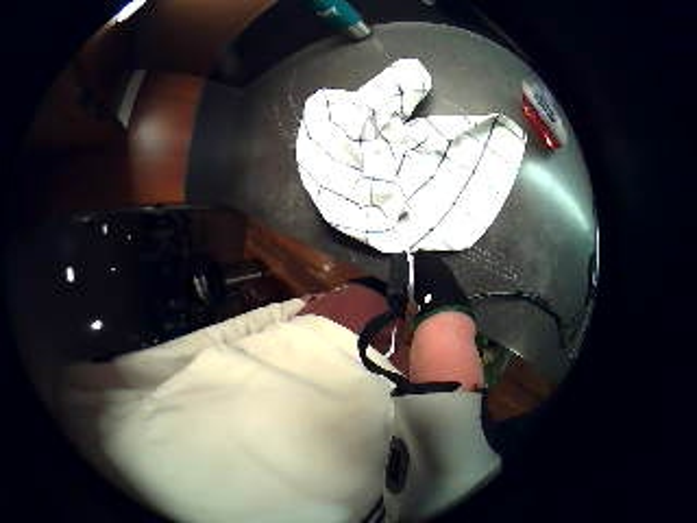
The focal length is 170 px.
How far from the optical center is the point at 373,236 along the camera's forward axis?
252 millimetres

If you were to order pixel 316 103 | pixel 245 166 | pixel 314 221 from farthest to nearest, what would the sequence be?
pixel 245 166, pixel 314 221, pixel 316 103

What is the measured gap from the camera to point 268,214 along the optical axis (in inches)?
18.61

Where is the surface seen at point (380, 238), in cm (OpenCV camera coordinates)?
(10.9, -1.8, 24.9)

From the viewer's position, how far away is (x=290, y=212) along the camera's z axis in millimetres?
413

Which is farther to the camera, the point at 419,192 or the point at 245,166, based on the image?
the point at 245,166

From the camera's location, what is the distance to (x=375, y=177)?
21.9 cm

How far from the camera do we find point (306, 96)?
33.2cm

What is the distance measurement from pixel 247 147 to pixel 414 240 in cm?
60.2

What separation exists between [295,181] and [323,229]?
5.64 inches

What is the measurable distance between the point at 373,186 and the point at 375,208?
0.133 feet

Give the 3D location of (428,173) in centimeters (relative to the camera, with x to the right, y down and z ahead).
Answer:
(16.7, -10.8, 19.3)

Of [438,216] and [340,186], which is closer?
[438,216]

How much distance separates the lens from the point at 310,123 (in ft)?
0.878

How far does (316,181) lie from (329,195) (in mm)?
35

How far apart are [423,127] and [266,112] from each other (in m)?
0.481

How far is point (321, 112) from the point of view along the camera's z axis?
25.2cm

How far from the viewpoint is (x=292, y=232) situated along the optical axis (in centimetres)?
41.5

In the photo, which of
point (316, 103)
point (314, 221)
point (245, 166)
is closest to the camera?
point (316, 103)

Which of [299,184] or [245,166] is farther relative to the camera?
[245,166]

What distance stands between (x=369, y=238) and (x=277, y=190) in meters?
0.292

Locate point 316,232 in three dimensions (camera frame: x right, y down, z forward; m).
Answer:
(0.017, -0.039, 0.365)

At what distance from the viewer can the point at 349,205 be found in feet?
0.888
